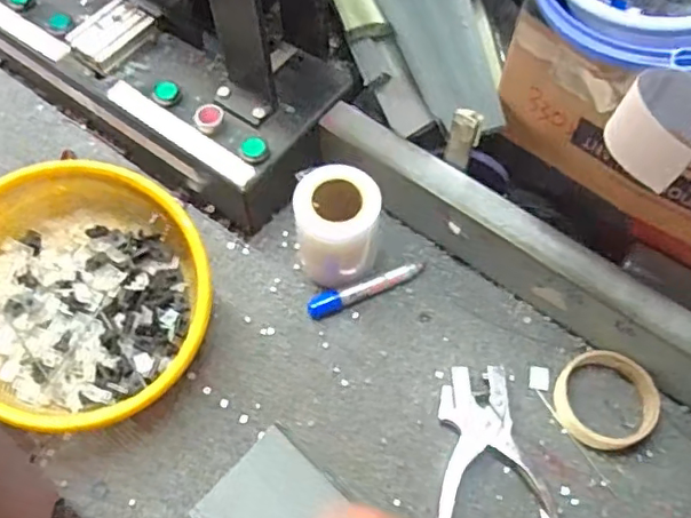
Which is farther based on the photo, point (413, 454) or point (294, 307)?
point (294, 307)

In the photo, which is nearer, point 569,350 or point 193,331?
point 193,331

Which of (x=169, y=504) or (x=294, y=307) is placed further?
(x=294, y=307)

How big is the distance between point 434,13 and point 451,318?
0.297 m

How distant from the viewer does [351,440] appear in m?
0.589

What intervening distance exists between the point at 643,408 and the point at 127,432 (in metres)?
0.469

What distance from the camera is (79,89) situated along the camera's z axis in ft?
2.305

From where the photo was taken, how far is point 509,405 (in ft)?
1.975

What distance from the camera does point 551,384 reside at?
61.1 cm

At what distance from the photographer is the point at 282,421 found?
593 millimetres

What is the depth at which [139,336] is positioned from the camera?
596mm

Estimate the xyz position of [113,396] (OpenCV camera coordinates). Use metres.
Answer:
(-0.207, 0.123, 0.576)

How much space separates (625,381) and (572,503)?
0.126 m

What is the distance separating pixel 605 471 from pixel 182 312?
1.341 feet

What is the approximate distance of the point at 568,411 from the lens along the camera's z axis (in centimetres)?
59.2

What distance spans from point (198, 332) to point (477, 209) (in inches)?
11.10

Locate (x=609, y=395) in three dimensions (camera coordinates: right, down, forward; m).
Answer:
(0.244, 0.126, 0.607)

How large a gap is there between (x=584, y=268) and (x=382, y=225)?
0.212 metres

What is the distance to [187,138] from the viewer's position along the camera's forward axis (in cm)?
66.0

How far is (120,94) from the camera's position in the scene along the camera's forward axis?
2.229 feet

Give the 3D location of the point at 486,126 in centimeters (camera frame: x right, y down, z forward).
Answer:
(13.3, -12.5, 61.9)
